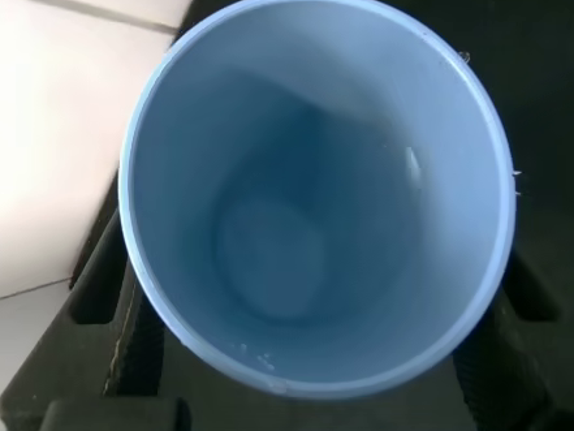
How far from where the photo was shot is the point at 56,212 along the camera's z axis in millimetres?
478

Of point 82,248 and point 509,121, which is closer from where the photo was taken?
point 509,121

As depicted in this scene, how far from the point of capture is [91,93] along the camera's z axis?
15.33 inches

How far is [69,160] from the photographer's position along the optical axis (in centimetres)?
43.2

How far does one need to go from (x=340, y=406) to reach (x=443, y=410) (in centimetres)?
8.7

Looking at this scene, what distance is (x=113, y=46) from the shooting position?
1.205ft

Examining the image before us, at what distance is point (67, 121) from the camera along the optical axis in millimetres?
393

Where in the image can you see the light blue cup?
[319, 188]

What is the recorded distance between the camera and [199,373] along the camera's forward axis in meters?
0.457

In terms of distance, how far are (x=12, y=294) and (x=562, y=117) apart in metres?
0.624

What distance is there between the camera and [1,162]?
0.378 metres

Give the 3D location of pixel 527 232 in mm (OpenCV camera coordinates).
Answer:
(146, 10, 266)

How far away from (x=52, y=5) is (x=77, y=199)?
0.239 m

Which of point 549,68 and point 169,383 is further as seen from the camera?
point 169,383

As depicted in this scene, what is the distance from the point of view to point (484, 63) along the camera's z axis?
26.6 cm

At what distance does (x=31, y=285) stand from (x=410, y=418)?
503 mm

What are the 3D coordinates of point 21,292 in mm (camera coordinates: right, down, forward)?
(-364, 105, 549)

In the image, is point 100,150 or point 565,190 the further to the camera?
point 100,150
